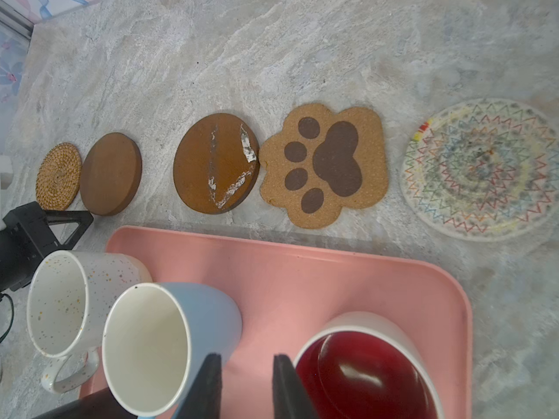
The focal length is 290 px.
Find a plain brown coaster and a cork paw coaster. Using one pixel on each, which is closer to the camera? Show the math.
Plain brown coaster: at (214, 161), depth ~ 33.7 cm
Cork paw coaster: at (325, 161), depth ~ 28.6 cm
Compare the depths: 28.6 < 33.7
Closer to the camera: cork paw coaster
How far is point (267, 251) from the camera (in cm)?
29.3
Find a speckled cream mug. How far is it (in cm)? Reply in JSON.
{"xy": [90, 293], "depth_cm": 25.9}
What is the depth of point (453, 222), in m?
0.23
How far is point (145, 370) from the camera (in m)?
0.24
